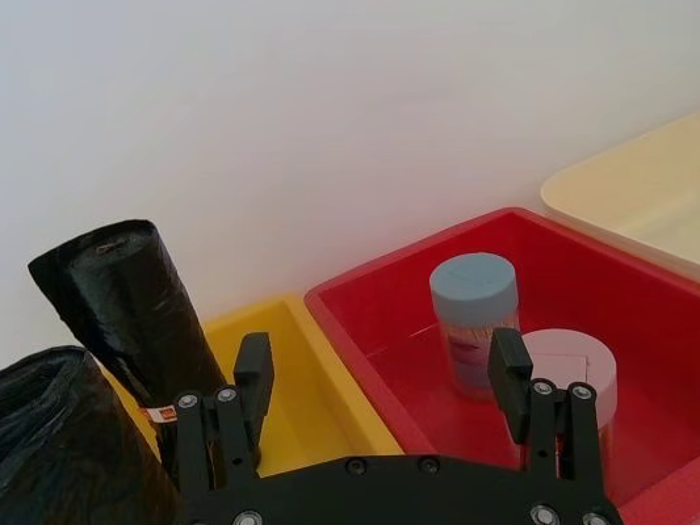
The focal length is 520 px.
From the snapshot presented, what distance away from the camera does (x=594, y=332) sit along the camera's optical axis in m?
0.337

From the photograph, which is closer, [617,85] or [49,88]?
[49,88]

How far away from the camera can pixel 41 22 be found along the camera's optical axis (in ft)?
0.914

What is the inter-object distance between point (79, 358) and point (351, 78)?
26.1 centimetres

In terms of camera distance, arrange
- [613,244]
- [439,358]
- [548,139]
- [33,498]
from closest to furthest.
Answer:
[33,498] → [613,244] → [439,358] → [548,139]

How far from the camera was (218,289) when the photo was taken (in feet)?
1.224

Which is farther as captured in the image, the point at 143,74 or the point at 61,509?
the point at 143,74

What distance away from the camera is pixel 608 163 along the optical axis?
1.421 feet

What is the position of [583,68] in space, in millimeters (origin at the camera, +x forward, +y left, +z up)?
(422, -192, 159)

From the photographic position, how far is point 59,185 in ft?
1.016

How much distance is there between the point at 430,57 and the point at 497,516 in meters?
0.333

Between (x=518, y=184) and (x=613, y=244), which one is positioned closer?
(x=613, y=244)

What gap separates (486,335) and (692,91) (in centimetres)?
37.0

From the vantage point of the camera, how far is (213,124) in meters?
0.332

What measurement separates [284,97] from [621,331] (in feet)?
0.857

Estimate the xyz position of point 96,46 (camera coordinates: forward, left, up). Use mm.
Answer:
(292, 140, 119)

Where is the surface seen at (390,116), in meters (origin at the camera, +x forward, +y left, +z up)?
(0.377, -0.030, 0.106)

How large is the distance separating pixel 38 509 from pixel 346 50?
30.3 cm

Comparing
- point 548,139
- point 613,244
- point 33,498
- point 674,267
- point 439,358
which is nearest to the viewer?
point 33,498

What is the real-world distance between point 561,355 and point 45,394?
186 mm

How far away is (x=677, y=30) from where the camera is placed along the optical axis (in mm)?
441

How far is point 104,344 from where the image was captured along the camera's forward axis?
0.711ft

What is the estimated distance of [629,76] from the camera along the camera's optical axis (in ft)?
1.453
